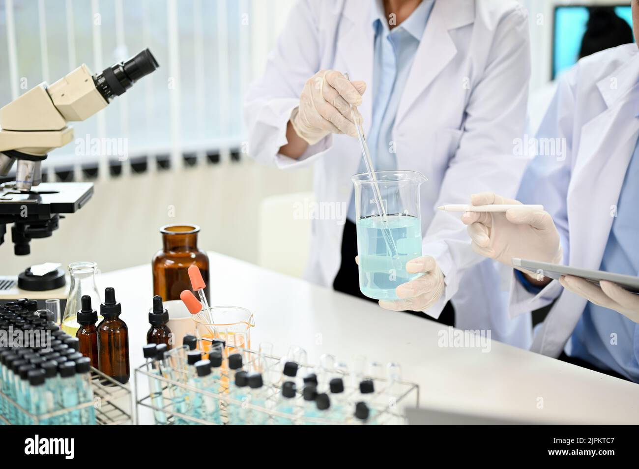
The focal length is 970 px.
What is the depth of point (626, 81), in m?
1.527
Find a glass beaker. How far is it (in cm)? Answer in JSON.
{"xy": [388, 232], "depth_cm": 122.4}
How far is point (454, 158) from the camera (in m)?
1.625
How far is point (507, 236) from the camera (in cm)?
139.8
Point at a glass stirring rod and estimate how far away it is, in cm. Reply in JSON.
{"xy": [373, 178], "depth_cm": 123.4}
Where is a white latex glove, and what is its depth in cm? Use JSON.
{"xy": [512, 232], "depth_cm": 140.0}
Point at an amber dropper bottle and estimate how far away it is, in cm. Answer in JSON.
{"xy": [113, 339], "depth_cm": 122.2}
